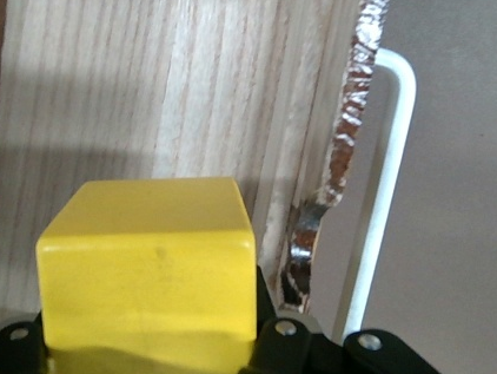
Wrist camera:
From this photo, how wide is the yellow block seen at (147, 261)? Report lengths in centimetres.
5.2
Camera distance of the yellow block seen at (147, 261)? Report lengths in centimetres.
11.1
